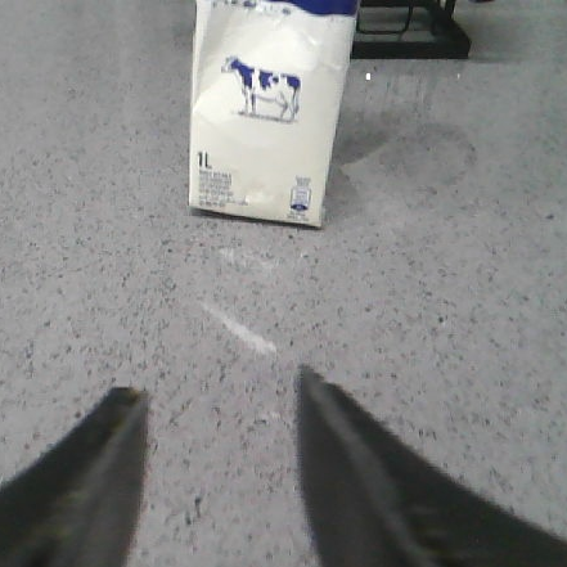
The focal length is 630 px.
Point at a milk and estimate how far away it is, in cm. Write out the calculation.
Location: (270, 61)
Edges: (191, 106), (337, 113)
Size in the image = sqrt((337 - 191)**2 + (113 - 106)**2) = 146 px
Physical size ~ 7.0 cm
Depth = focal length * physical size / size in the image = 630 * 7.0 / 146 = 30.2 cm
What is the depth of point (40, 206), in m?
0.360
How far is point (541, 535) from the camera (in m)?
0.071
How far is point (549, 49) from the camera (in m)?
0.544
